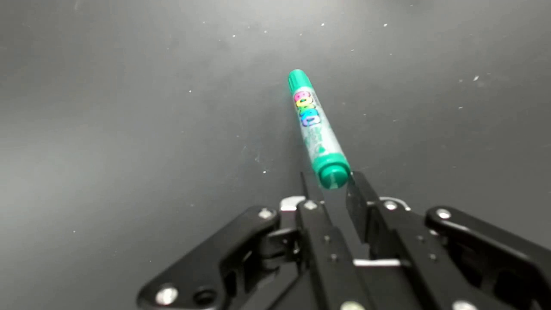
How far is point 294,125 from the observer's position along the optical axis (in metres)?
0.296

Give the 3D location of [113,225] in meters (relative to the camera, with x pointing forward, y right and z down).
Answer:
(0.310, -0.161, 0.068)

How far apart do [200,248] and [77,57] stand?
0.281 meters

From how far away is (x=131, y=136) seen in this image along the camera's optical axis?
0.988 ft

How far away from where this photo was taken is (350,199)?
16.9 cm

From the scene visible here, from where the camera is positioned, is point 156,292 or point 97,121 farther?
point 97,121

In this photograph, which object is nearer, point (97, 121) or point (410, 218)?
point (410, 218)

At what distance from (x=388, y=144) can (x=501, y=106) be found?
10.8 centimetres

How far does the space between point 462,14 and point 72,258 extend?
1.431ft

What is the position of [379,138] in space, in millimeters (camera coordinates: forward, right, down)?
(295, 95, -17)

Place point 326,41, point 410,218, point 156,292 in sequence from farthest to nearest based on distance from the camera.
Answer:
point 326,41
point 410,218
point 156,292

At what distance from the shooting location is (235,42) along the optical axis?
0.953ft

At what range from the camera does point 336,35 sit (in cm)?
28.8

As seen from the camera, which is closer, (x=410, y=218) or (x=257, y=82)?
(x=410, y=218)

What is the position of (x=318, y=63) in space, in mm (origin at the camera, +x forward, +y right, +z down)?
(290, 38, -85)

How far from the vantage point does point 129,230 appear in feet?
1.018

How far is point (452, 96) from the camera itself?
0.290 metres

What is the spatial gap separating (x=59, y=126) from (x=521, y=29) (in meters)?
0.436

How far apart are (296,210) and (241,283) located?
3.5 centimetres

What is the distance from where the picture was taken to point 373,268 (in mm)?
95

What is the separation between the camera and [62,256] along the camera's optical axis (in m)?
0.315

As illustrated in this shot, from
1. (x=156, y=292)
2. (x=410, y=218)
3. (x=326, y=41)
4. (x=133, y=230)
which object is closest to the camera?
(x=156, y=292)

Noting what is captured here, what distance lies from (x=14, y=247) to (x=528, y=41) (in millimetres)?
526
